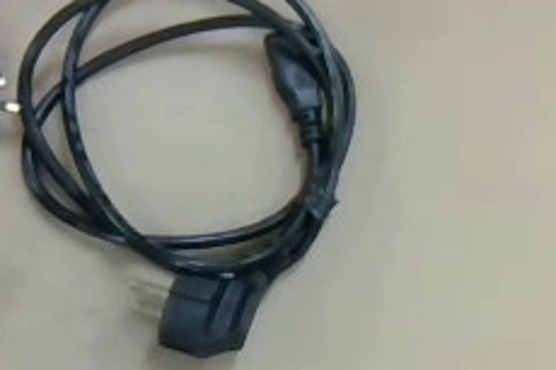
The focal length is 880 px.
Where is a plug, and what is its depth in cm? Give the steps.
Position in the image: (206, 313)
Opposite edges: (201, 276), (201, 356)
Size in the image = 356 - 276 = 80 px
True size ≈ 3.4 cm
Distance = focal length × true size / size in the image = 880 × 3.4 / 80 = 37.4 cm
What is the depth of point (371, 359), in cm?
40.2
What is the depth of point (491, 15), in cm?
44.5
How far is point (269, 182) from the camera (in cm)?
41.3
